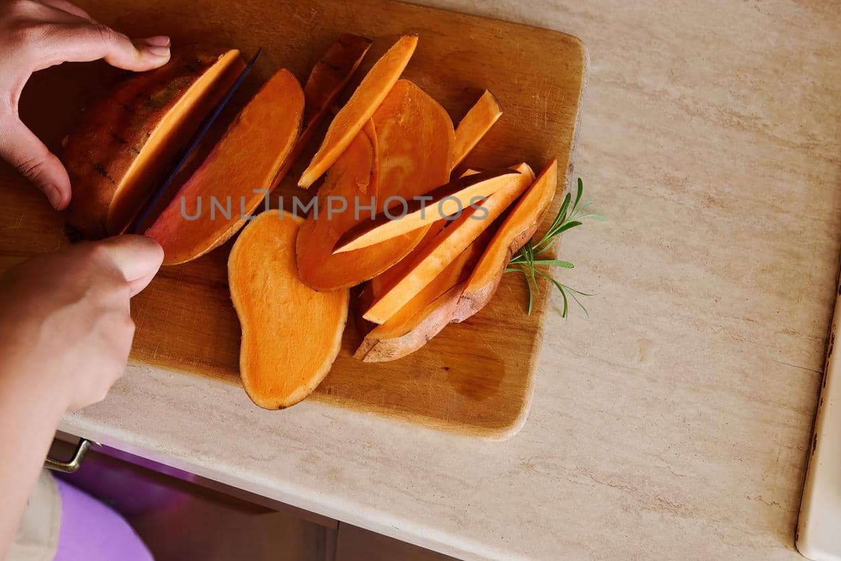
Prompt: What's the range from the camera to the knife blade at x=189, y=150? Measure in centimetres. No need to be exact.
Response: 51 centimetres

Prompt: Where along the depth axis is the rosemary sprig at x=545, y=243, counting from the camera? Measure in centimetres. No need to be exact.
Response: 52 centimetres

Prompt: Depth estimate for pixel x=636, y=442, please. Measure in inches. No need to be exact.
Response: 20 inches

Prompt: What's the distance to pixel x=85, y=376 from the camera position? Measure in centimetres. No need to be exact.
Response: 39 centimetres

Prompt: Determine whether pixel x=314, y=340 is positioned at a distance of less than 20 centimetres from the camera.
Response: no

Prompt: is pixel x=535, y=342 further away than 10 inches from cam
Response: yes

